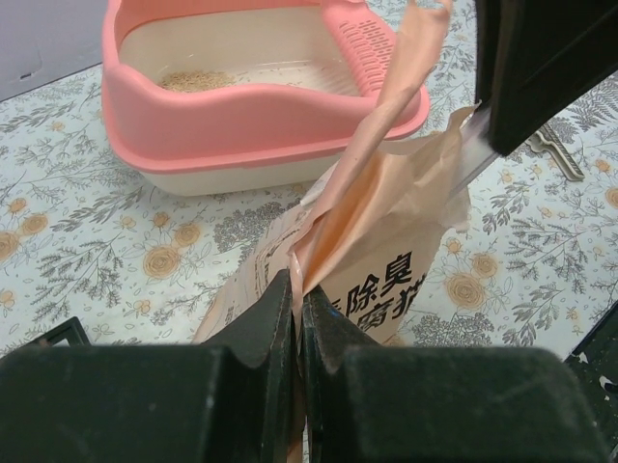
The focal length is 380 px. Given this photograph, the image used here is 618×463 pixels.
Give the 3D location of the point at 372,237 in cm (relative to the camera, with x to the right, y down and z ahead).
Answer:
(2.6, 0.1, 13.7)

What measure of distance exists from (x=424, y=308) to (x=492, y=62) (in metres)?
0.248

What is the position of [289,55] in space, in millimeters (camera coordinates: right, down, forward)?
(-18, -272, 570)

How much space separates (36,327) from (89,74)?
1.289 ft

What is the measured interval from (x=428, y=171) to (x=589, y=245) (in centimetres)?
40.7

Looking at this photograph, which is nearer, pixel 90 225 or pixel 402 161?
pixel 402 161

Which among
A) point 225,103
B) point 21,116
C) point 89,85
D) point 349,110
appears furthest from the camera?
point 89,85

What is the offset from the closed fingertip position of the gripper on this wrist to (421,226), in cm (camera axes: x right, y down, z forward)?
(5.1, -2.2, 0.7)

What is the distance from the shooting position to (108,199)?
0.449 m

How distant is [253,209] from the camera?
44.7 centimetres

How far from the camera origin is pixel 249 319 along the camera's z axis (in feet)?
0.309

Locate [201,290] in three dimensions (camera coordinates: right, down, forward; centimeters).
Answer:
(-10.4, 5.8, 39.3)

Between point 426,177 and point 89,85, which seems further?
point 89,85

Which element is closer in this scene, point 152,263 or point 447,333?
point 447,333

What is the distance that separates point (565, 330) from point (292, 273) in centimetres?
38.8

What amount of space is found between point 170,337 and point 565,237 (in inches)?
17.83

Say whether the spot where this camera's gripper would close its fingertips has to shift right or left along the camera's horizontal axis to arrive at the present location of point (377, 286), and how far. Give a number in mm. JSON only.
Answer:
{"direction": "right", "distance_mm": 34}

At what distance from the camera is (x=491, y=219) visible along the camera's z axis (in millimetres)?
449

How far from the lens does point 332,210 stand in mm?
121

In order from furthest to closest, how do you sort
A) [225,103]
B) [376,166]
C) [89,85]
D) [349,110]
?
1. [89,85]
2. [349,110]
3. [225,103]
4. [376,166]

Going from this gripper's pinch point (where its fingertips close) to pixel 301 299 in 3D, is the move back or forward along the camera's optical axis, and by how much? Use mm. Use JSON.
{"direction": "back", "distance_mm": 34}

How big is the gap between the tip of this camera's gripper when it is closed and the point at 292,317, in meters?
0.039

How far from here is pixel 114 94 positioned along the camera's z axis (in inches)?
13.27

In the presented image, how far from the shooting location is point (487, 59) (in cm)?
21.2

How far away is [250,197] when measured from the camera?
1.498 feet

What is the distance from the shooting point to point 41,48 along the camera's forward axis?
21.69 inches

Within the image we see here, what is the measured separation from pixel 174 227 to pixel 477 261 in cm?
34.3
